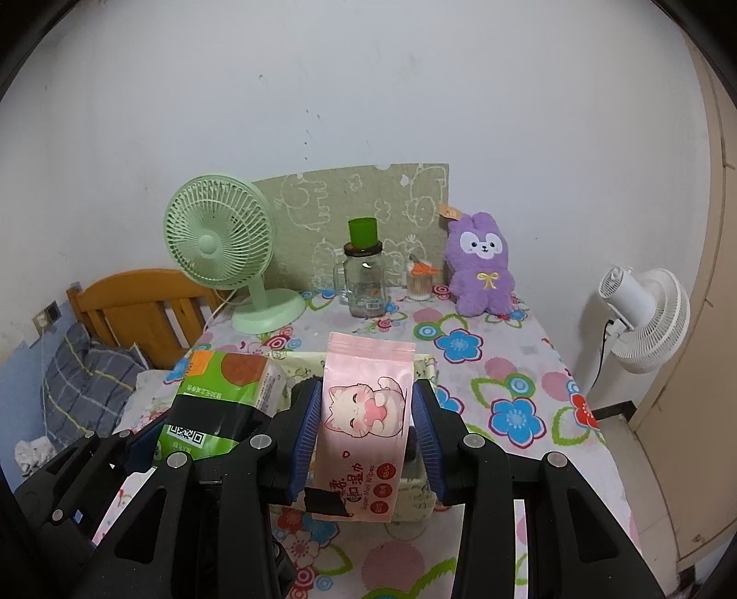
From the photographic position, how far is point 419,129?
491 millimetres

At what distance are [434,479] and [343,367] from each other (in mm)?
63

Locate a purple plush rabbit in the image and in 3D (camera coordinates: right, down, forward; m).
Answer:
[482,267], at (0.221, -0.092, 0.507)

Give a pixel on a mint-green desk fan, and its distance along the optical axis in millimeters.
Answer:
[221, 258], 424 millimeters

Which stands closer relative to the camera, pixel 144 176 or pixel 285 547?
pixel 285 547

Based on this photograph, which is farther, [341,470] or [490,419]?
[490,419]

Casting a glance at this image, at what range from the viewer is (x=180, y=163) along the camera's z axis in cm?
53.3

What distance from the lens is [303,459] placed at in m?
0.08

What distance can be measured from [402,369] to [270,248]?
15.71 inches

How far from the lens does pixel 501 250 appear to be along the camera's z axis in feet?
1.70

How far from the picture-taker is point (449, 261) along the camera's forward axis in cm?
55.7

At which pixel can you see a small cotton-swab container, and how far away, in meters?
(419, 281), 0.578 meters

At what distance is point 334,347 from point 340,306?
1.627 feet

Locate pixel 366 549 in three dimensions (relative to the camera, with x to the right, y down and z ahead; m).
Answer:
(0.000, 0.223, 0.205)

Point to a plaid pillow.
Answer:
(78, 383)

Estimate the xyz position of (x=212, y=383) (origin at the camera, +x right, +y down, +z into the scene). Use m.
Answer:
(-0.074, 0.032, 0.119)

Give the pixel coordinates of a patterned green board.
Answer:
(359, 212)

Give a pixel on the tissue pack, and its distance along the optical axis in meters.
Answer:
[217, 396], 0.114 meters

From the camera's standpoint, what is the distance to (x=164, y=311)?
0.76 m

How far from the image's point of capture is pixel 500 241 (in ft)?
1.72

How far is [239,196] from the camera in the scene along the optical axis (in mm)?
386

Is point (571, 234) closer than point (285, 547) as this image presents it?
No

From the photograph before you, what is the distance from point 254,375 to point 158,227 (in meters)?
0.79
